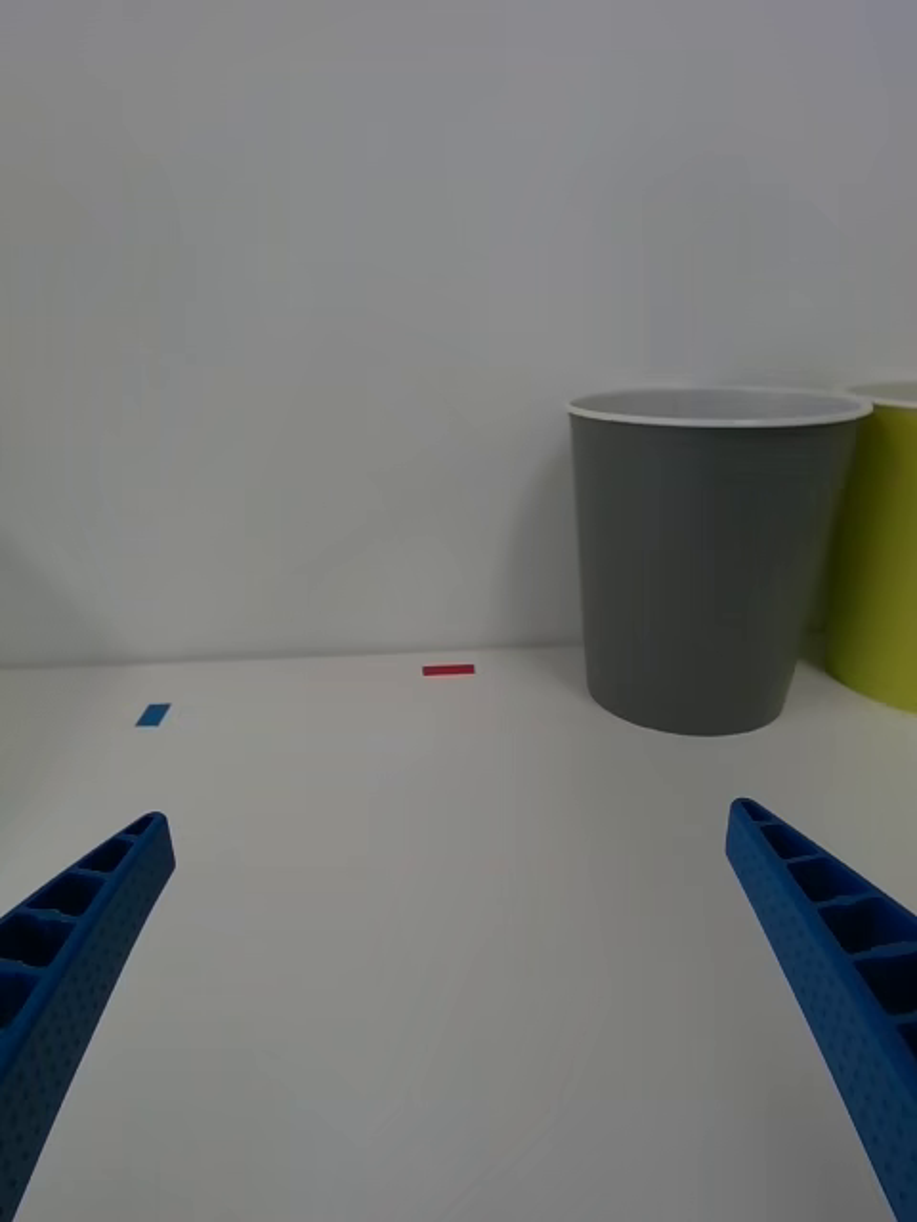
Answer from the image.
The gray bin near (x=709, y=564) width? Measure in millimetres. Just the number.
165
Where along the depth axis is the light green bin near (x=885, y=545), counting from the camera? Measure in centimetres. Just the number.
53.8
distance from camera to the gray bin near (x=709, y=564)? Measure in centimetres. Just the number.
47.7
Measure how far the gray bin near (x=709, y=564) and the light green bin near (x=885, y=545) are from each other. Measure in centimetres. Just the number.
16.2
